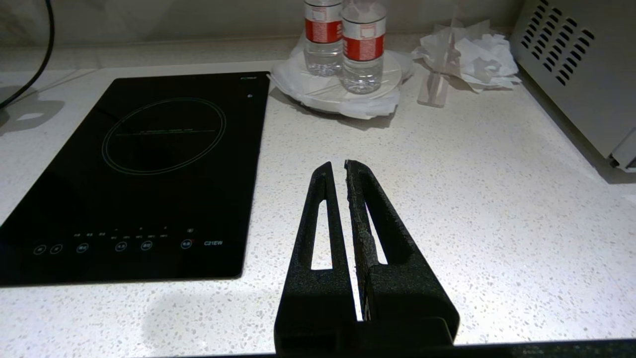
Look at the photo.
### Check whether the distance from the camera to the spot at (101, 337) is below 22 centimetres. Return a boolean.
false

### Which is nearest the camera out of the spot at (446, 219) and the spot at (140, 338)?
The spot at (140, 338) is in front.

### Give the depth of the spot at (78, 141) relative to the camera.
That's 50.9 centimetres.

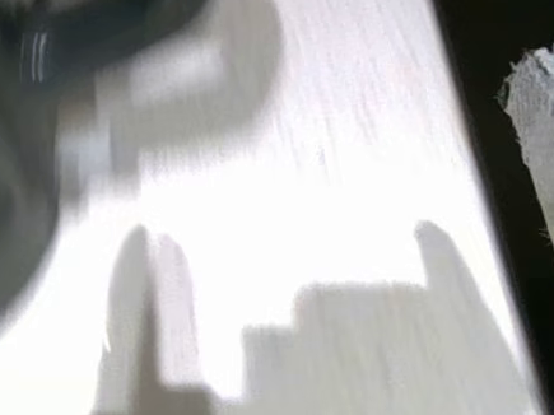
### Check whether the distance from the camera to the spot at (204, 222) is below 16 centimetres. Return a boolean.
false

### Which is nearest the camera out of the spot at (277, 392) and the spot at (278, 5)?
The spot at (277, 392) is in front.

### Give the depth of the spot at (339, 131) relative to the camera.
That's 34.7 centimetres.

